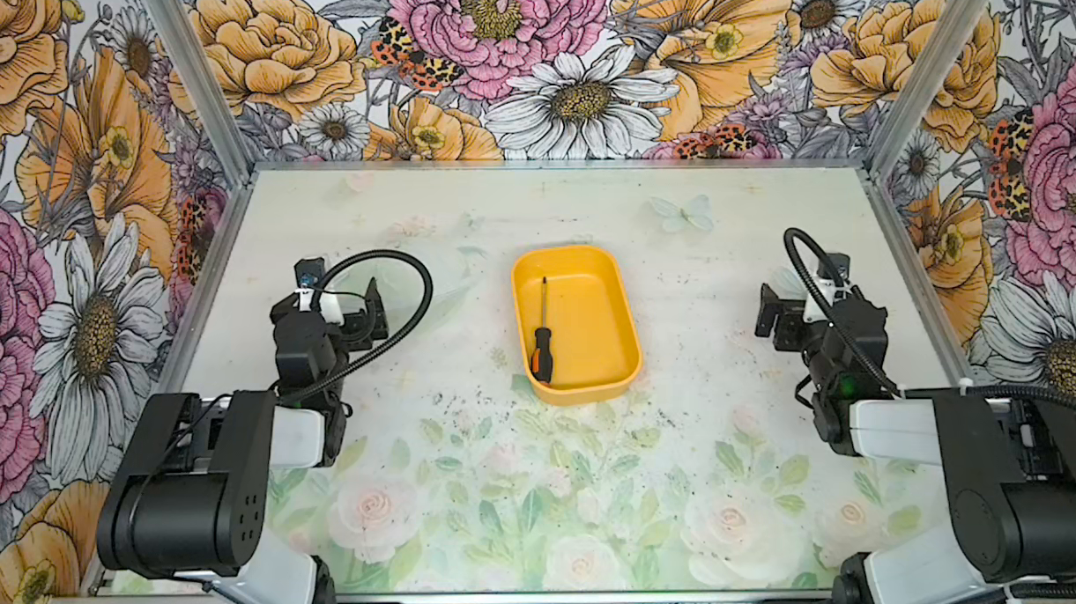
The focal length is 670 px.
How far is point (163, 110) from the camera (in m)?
1.026
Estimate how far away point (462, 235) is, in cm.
114.0
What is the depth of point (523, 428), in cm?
91.7
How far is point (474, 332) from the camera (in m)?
1.014
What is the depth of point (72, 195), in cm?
82.1
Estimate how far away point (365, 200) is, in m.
1.180
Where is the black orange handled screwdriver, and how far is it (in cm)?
(542, 368), 94.8 cm
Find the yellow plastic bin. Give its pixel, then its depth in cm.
(580, 294), 105.6 cm
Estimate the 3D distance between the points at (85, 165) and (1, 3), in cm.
20.7
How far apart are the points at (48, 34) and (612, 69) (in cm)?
77.6
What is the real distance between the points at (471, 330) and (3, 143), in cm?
61.1
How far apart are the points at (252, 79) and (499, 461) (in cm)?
74.8
